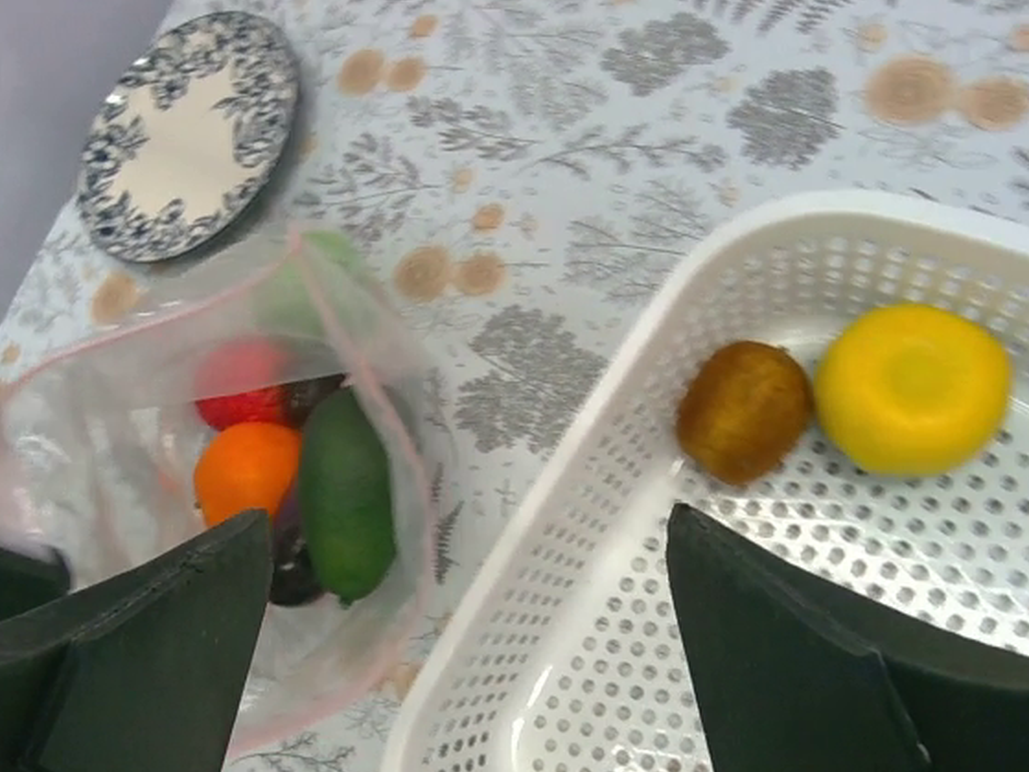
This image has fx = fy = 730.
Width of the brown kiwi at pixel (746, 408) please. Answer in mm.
roughly 53 millimeters
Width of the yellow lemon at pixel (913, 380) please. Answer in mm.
roughly 72 millimeters
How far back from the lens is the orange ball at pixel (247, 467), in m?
Its depth is about 0.392 meters.
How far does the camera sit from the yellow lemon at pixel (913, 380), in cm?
Close to 29.1 centimeters.
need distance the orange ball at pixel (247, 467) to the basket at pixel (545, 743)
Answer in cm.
~21.3 centimeters
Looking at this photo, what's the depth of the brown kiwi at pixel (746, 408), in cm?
32.3 centimeters.
